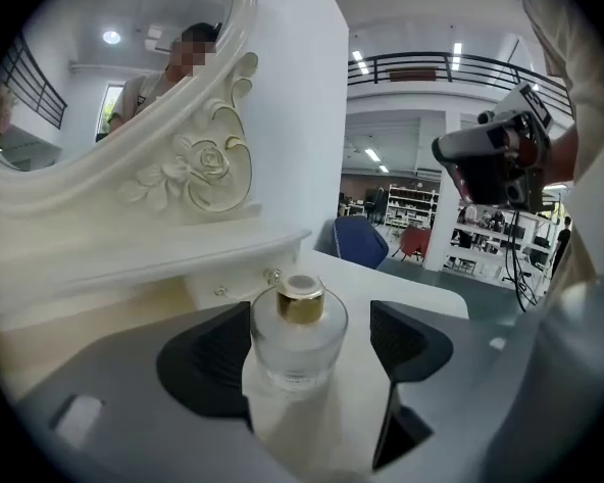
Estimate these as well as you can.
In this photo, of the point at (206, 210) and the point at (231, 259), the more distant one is the point at (206, 210).
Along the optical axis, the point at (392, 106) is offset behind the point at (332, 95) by 45.6 inches.
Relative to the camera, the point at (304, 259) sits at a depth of 14.2 inches.
